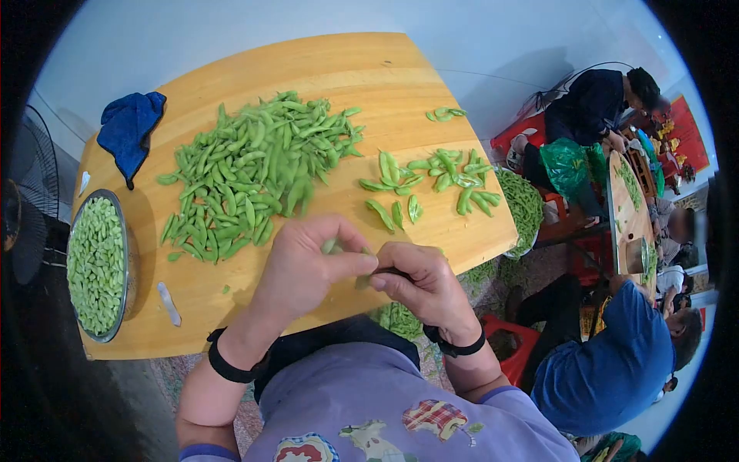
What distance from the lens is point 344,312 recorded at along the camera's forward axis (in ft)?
0.98

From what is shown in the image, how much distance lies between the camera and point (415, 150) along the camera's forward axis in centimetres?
37.5

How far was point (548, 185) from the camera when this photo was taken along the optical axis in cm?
129.1

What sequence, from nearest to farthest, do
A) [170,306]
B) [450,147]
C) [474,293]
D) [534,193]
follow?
[170,306] → [450,147] → [534,193] → [474,293]

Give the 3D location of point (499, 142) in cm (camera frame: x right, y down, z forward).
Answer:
(92.5, -60.4, 136.4)

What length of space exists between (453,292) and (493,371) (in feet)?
0.66

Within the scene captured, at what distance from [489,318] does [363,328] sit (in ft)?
2.97

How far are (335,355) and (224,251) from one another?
0.819ft

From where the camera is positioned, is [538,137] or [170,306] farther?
[538,137]

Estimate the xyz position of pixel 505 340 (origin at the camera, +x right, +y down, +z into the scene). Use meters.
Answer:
(0.651, 0.511, 0.869)

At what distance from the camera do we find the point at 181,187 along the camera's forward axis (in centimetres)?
30.4

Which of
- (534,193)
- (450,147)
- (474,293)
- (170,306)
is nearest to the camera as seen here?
(170,306)

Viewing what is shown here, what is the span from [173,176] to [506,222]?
58.8 cm

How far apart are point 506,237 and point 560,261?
1.34 m

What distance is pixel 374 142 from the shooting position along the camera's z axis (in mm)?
366

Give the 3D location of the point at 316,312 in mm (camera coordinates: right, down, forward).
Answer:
(-64, 109, 296)

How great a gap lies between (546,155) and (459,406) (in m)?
1.12

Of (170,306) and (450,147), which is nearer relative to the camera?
(170,306)

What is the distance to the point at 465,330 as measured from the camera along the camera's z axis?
0.713 feet

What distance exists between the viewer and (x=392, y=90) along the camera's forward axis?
40.1cm

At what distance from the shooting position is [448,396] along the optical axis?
227 millimetres

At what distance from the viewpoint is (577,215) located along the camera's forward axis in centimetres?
95.7
